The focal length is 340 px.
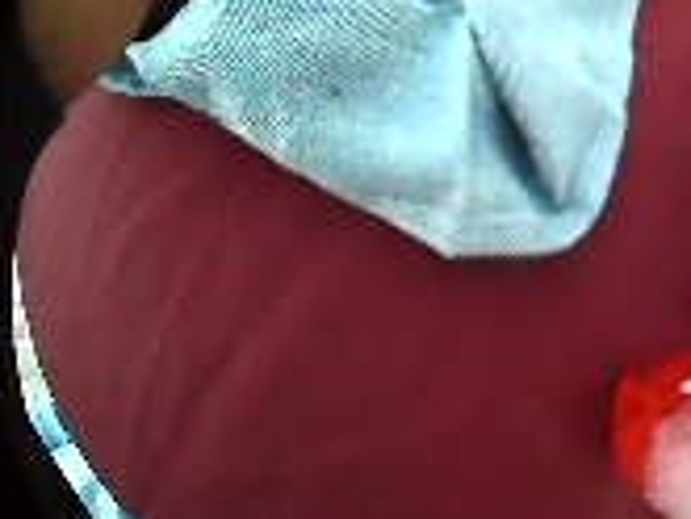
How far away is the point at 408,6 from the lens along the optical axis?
0.283ft

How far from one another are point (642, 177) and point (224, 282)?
193mm

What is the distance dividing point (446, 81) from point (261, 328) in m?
0.120

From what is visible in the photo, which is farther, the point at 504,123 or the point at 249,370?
the point at 249,370

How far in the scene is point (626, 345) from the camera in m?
0.103

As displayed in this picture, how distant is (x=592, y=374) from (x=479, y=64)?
125 mm

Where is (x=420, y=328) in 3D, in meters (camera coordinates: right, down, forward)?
(0.028, 0.027, 0.132)

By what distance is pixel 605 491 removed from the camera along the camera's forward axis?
0.103m

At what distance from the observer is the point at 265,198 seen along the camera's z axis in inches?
6.06

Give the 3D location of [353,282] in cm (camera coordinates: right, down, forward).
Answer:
(0.3, 0.9, 14.1)

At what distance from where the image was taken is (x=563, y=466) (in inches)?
4.35

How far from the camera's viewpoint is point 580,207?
0.100 meters

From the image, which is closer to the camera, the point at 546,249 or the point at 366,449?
the point at 546,249

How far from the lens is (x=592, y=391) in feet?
0.353

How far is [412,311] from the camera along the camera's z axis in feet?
0.437

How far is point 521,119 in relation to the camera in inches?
3.57

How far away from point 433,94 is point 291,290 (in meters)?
0.096

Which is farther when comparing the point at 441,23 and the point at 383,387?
the point at 383,387

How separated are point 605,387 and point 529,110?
0.115 metres

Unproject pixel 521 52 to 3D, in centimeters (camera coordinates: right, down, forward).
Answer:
(5.1, -6.7, 8.6)

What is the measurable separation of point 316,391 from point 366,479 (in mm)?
44
